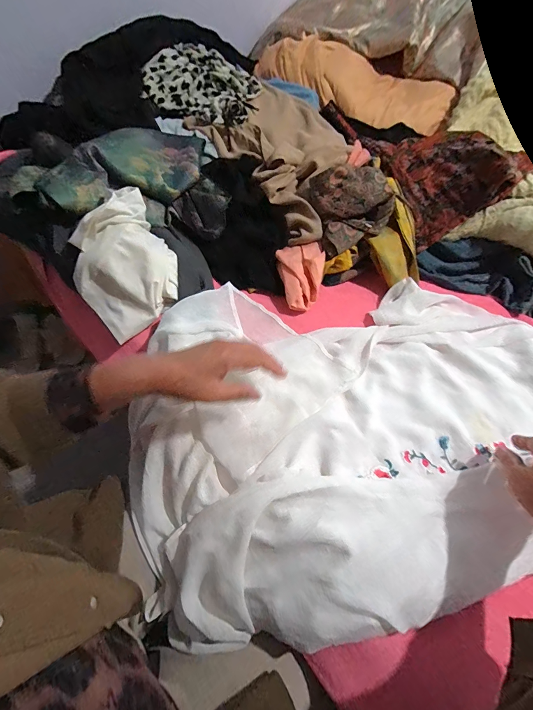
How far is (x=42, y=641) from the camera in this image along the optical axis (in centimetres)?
20.5

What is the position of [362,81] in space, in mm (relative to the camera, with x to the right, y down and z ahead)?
(257, -731, 831)

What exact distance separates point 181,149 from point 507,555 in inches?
32.57

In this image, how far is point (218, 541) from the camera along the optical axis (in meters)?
0.38

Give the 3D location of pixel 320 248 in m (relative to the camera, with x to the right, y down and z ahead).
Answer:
(0.100, -0.196, 0.572)

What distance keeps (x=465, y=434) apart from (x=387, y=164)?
547mm

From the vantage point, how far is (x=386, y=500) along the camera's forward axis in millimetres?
393

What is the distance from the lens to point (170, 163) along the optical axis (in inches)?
24.03

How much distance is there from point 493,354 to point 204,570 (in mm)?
567

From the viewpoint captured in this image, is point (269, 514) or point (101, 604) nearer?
point (101, 604)

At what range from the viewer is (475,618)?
0.35 metres

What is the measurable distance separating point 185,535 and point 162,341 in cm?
27.0

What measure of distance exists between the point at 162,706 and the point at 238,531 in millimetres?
153

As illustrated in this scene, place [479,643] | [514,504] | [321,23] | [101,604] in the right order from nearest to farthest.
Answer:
[101,604], [479,643], [514,504], [321,23]

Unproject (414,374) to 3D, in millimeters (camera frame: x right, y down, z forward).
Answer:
(243, 31, 512)

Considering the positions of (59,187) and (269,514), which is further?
(59,187)

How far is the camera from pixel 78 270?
0.49 meters

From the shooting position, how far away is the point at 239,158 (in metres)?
0.65

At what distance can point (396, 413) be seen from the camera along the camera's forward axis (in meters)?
0.48

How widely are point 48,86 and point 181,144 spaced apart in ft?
1.34

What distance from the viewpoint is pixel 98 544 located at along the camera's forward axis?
42.0 cm

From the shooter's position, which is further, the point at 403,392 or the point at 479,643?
the point at 403,392

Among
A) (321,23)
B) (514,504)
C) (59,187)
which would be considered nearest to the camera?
(514,504)
